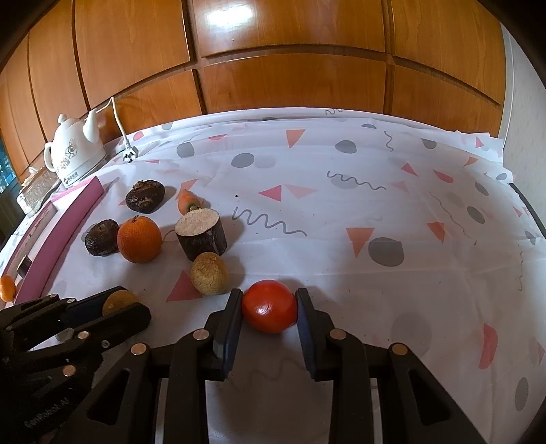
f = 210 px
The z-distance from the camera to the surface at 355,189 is 8 in.
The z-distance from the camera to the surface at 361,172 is 9 in.
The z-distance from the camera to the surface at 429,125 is 12 in.
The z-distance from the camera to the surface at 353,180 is 8 in.
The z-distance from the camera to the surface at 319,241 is 6 in.
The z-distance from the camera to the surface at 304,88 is 13 in.
